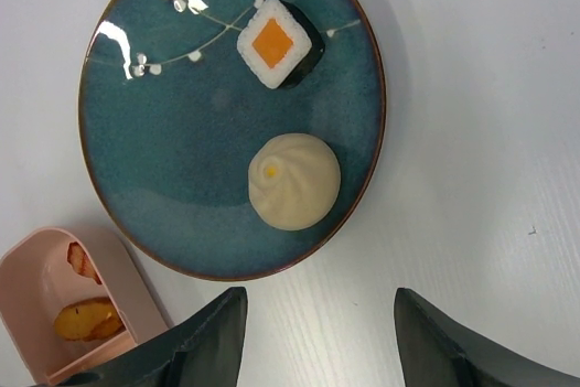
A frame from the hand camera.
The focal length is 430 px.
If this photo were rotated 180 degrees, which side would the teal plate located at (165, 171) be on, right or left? Right.
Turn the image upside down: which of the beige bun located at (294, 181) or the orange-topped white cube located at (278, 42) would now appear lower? The orange-topped white cube.
